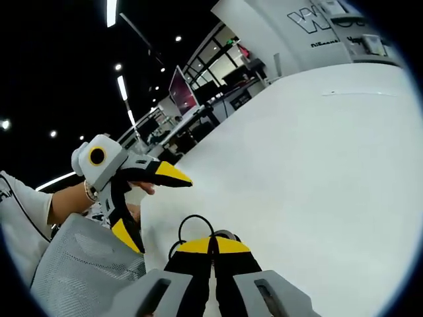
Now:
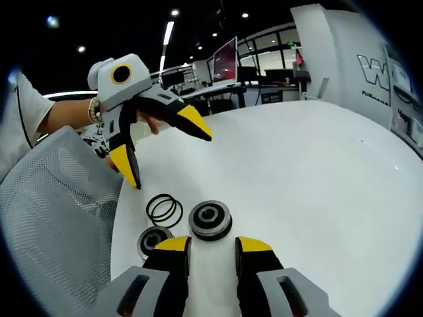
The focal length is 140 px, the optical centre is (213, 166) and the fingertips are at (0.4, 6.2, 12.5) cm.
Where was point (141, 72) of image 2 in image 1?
[112, 149]
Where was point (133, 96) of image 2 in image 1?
[116, 171]
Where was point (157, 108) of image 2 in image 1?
[140, 174]
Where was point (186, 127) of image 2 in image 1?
[168, 181]
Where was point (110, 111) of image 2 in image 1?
[103, 191]
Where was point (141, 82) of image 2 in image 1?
[117, 157]
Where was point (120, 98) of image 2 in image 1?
[106, 177]
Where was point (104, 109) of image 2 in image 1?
[96, 191]
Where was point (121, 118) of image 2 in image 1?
[112, 195]
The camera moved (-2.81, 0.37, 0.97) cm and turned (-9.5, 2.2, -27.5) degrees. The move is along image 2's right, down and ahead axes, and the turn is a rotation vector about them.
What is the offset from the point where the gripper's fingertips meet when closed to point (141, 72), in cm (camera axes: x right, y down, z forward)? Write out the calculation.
In image 1: (112, 149)
Lens distortion: too large to triangulate
Depth by eye ≈ 13.6 cm
Right of the camera ≈ -9.6 cm
Down from the camera ≈ -12.4 cm
Offset = (right, down, depth) - fingertips = (-9.6, -12.4, 13.6) - (0.4, 6.2, 12.5) = (-10.0, -18.6, 1.1) cm
Between the fingers? no
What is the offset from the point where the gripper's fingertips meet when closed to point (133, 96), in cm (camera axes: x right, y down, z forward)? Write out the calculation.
In image 1: (116, 171)
Lens distortion: too large to triangulate
Depth by eye ≈ 15.6 cm
Right of the camera ≈ -11.3 cm
Down from the camera ≈ -9.8 cm
Offset = (right, down, depth) - fingertips = (-11.3, -9.8, 15.6) - (0.4, 6.2, 12.5) = (-11.7, -16.0, 3.1) cm
Between the fingers? no
